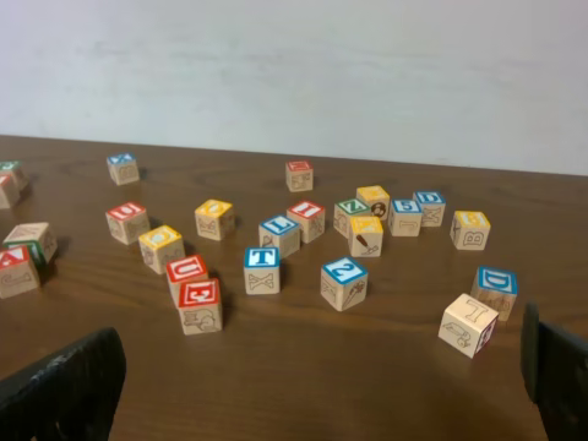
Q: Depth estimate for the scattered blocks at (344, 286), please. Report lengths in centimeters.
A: 32.2 cm.
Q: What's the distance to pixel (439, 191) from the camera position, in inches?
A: 20.6 in.
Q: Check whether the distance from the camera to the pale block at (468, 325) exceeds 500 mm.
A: No.
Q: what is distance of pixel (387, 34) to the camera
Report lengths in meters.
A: 0.519 m.
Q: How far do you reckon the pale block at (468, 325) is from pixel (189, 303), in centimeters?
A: 20.9 cm.
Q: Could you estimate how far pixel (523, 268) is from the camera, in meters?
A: 0.381 m.
